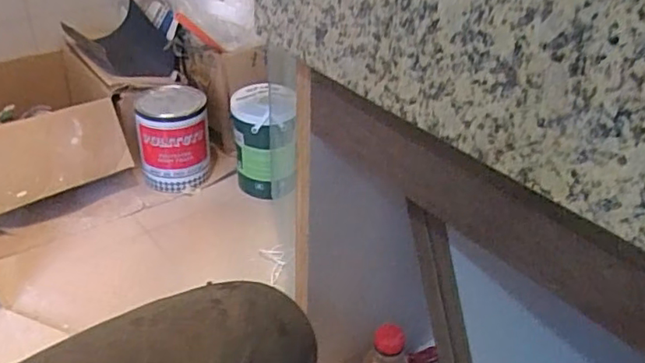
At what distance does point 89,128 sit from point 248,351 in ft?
3.35

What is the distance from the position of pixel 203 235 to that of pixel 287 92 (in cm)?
36.5

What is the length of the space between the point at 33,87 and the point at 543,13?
4.653 feet

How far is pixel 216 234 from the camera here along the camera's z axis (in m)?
1.26

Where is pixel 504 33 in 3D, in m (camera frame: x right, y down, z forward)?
(0.081, -0.066, 0.260)

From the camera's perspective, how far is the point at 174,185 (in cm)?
134.7

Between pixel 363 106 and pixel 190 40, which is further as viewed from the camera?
pixel 190 40

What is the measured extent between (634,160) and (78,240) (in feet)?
3.87

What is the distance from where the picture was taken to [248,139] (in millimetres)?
1263

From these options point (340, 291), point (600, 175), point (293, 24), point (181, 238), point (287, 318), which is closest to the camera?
point (600, 175)

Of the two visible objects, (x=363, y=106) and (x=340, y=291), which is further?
(x=340, y=291)

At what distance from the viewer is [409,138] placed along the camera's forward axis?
1.218 feet

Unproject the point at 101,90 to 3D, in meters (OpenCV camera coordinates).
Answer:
(-0.499, -0.205, 1.319)

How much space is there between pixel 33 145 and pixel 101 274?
0.30 metres

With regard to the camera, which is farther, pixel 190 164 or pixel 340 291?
pixel 190 164

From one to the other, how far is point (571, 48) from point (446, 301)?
361mm

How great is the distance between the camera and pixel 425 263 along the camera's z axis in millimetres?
550

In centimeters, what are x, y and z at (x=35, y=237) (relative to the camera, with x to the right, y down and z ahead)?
(-60.0, 11.6, 122.1)

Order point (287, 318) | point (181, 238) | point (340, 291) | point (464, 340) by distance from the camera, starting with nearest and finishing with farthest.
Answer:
point (287, 318)
point (464, 340)
point (340, 291)
point (181, 238)

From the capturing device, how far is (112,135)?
51.10 inches

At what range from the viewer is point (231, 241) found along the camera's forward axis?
124.5 cm

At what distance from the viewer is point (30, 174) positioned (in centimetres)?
120.2

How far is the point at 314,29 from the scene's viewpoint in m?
0.36
